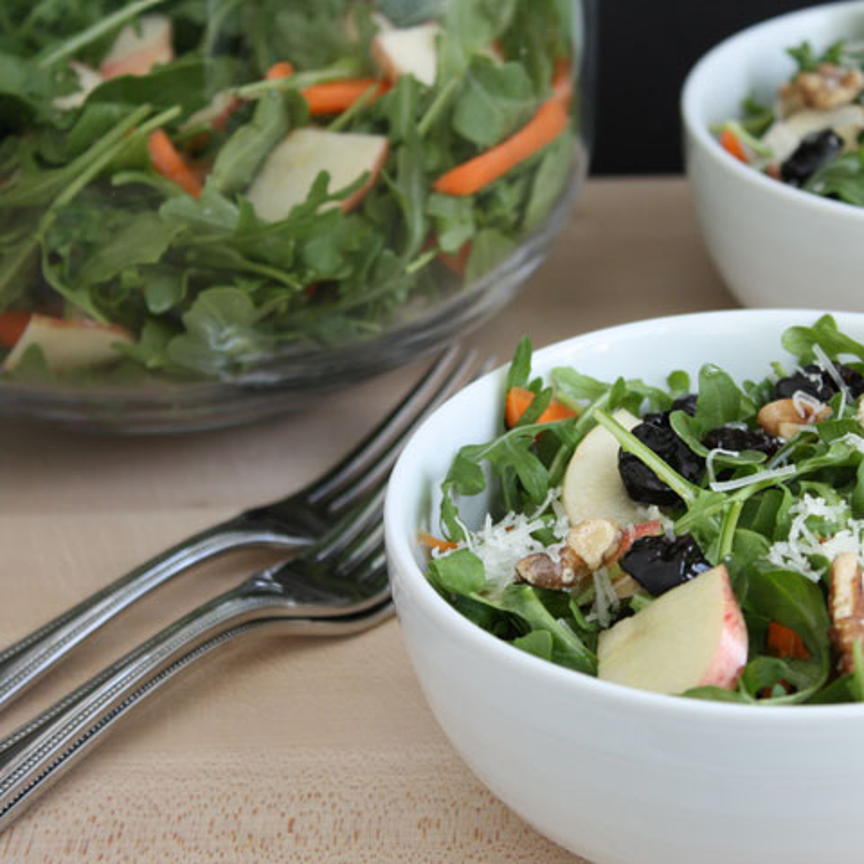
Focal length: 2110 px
1. I want to know how far the chopped walnut at pixel (850,614) is from the camera. Reply in plain English.
Its depth is about 0.374 m.
2. what depth is the bowl rim at pixel (722,711) at
Reply in plain English.
Estimated at 0.347 m.
